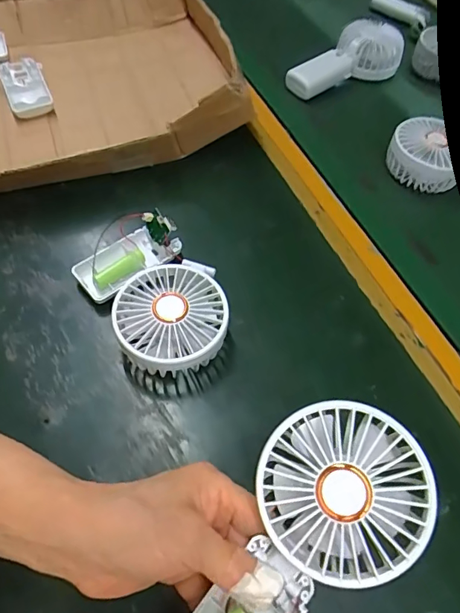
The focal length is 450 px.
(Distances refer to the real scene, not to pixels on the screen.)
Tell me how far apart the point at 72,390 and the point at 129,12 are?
525 millimetres

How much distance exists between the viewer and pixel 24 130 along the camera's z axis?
0.50 metres

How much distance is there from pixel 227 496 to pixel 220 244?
249 millimetres

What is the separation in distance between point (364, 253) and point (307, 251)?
55 mm

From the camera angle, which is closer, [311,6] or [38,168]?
[38,168]

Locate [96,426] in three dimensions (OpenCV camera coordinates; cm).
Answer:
(-9.9, 8.9, 33.2)

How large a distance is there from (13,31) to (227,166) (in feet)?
1.21

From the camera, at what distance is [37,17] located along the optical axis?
590 mm

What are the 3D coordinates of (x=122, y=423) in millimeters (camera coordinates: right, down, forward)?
(-80, 87, 334)

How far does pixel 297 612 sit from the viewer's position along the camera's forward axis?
0.757 feet

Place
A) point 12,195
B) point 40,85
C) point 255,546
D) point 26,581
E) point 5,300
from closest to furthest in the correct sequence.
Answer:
point 255,546 < point 26,581 < point 5,300 < point 12,195 < point 40,85

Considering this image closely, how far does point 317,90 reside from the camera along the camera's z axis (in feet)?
1.88

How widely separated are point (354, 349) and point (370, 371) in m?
0.02

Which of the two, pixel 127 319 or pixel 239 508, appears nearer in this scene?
pixel 239 508

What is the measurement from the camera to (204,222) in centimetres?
45.0

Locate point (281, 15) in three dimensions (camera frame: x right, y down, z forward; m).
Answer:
(0.093, -0.531, 0.823)

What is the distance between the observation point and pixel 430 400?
0.35 m

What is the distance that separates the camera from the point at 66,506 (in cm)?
22.0

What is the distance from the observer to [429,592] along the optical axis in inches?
11.56

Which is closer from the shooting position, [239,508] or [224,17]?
[239,508]

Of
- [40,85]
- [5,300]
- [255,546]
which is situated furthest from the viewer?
[40,85]

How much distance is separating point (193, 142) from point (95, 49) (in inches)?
10.30

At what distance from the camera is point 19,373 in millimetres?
349
